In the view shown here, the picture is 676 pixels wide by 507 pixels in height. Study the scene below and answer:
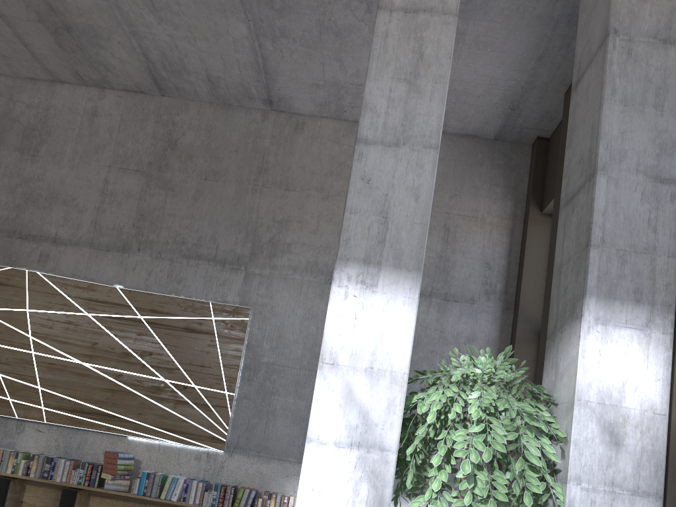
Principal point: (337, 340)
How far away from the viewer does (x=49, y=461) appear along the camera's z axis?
568 centimetres

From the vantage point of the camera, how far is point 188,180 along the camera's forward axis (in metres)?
6.42

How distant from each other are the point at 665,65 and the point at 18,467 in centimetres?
607

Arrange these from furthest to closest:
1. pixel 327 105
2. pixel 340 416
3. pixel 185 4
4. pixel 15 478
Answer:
pixel 327 105
pixel 15 478
pixel 185 4
pixel 340 416

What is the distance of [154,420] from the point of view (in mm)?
5923

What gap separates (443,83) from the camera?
2824 mm

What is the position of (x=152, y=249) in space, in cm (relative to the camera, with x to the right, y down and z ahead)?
(-202, -100, 630)

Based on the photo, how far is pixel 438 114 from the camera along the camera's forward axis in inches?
110

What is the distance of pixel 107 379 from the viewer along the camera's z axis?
5983 mm

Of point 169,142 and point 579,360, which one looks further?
point 169,142

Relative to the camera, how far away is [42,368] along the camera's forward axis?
5934 millimetres

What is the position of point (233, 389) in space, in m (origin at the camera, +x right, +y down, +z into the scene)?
(-1.08, 0.50, 5.99)

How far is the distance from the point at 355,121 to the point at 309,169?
2.50 ft

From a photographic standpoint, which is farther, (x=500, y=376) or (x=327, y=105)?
(x=327, y=105)

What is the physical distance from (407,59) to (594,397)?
72.4 inches

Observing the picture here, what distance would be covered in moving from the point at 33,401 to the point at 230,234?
266 centimetres

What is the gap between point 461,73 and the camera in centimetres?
539

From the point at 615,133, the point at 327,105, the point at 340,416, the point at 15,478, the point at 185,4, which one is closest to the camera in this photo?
the point at 340,416

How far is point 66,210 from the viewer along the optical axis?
6400mm

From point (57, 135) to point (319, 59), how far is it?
3205 mm

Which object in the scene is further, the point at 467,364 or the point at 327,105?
the point at 327,105

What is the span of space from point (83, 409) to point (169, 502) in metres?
1.35

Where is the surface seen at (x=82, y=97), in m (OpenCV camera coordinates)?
(-2.93, -2.79, 6.63)
